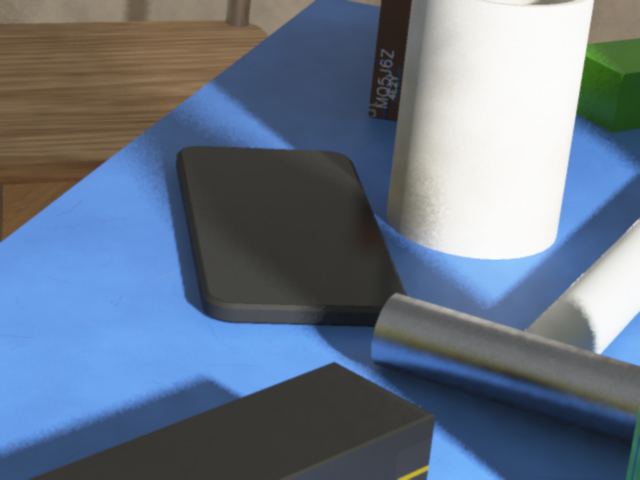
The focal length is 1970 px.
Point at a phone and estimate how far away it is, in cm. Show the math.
Pixel: (284, 237)
Edges: (188, 233), (383, 238)
Span in pixels = sqrt((383 - 188)^2 + (238 - 233)^2) = 195 px
True span ≈ 7.8 cm
Distance = focal length * true span / span in pixels = 1970 * 7.8 / 195 = 78.8 cm
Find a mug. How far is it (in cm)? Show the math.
Pixel: (486, 124)
Edges: (399, 112), (572, 133)
Span in pixels = sqrt((572 - 399)^2 + (133 - 112)^2) = 174 px
True span ≈ 7.0 cm
Distance = focal length * true span / span in pixels = 1970 * 7.0 / 174 = 79.3 cm
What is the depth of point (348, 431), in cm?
57.2
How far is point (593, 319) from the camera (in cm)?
69.8
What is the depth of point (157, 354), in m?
0.690
